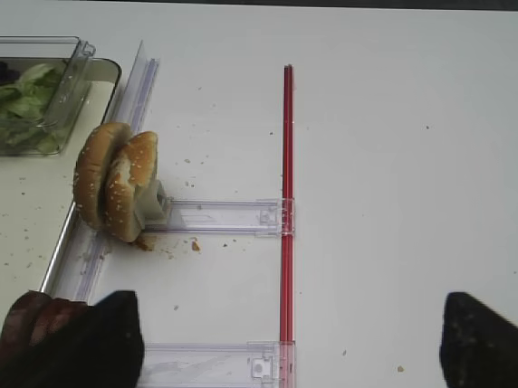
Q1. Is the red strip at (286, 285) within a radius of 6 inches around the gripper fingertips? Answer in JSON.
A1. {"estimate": false}

